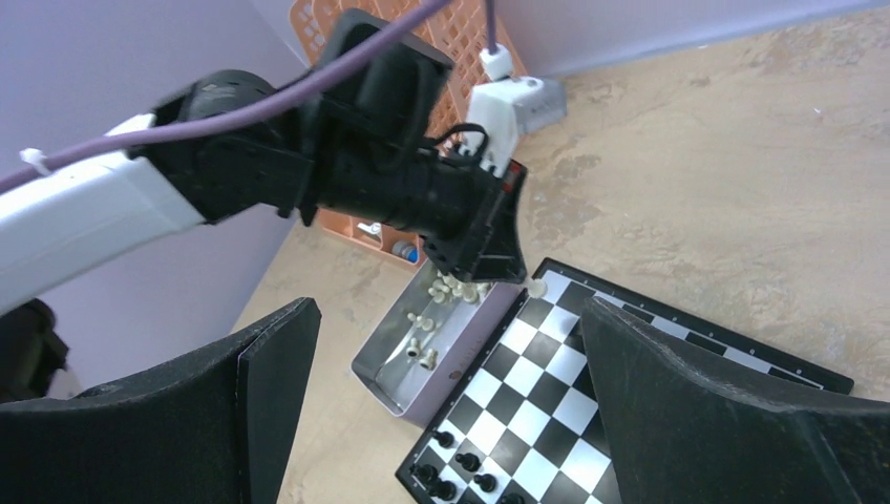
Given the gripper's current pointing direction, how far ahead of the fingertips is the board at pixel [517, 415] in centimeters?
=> 7.2 cm.
